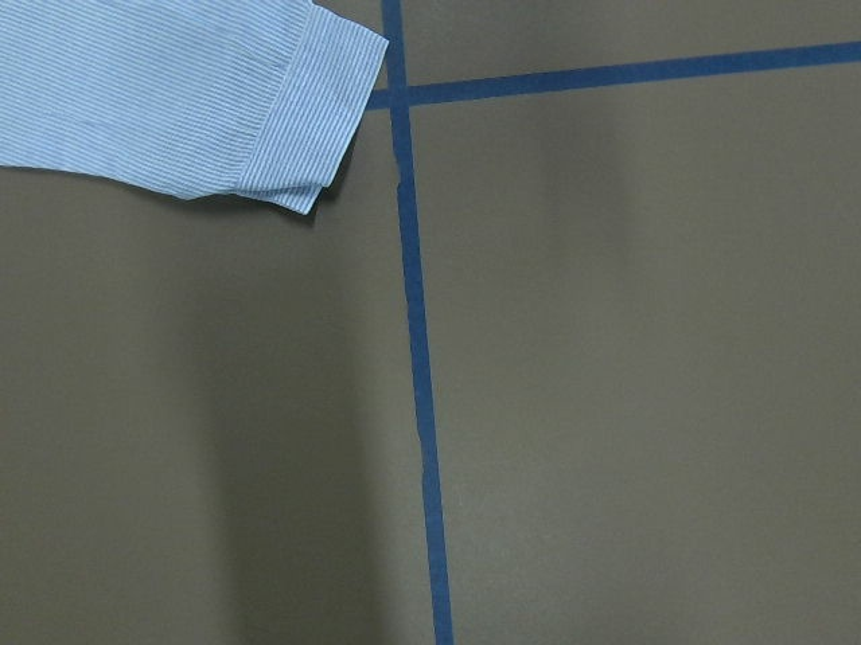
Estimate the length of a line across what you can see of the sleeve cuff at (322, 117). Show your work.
Physical size: about 4.4 cm
Opposite edges: (276, 98), (354, 131)
Apparent size = sqrt((354 - 276)^2 + (131 - 98)^2) = 85 px
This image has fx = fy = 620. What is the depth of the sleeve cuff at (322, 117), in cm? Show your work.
Depth = focal length * physical size / apparent size = 620 * 4.4 / 85 = 32.1 cm
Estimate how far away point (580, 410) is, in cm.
33.5
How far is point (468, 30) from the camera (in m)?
0.32
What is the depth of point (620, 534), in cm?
33.7
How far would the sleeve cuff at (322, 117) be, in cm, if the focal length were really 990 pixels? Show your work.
Depth = focal length * physical size / apparent size = 990 * 4.4 / 85 = 51.2 cm
